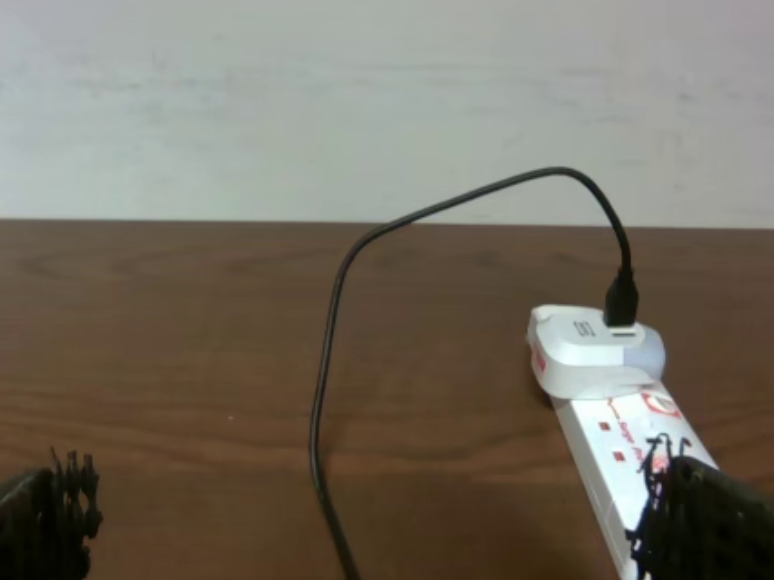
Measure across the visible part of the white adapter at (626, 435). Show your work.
Actual size ≈ 6.1 cm
Opposite edges: (573, 458), (680, 413)
Apparent size = √((680 - 573)² + (458 - 413)²) = 116 px
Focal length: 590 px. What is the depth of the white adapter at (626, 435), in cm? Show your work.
Distance = focal length · actual size / apparent size = 590 · 6.1 / 116 = 31.0 cm
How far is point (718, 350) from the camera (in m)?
0.406
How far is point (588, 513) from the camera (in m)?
0.292
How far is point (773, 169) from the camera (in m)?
0.573
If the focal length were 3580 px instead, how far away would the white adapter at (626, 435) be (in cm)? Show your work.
Distance = focal length · actual size / apparent size = 3580 · 6.1 / 116 = 188.3 cm
